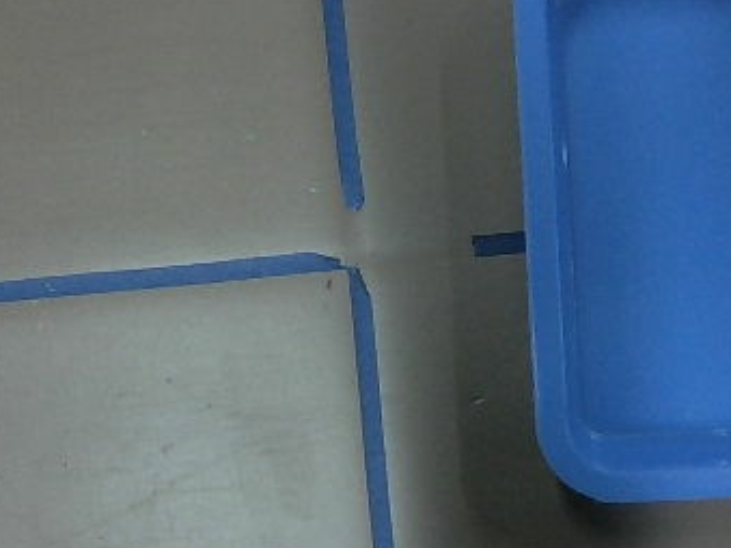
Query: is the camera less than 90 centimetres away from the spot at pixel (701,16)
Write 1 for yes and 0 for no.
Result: 1
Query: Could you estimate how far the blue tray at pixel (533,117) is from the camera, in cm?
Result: 44.3
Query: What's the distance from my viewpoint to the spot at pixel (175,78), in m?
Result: 0.483
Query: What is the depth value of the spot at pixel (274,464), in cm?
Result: 49.0
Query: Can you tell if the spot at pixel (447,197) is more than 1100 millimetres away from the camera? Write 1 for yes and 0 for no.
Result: 0
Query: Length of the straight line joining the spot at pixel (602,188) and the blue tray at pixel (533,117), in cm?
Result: 5.7
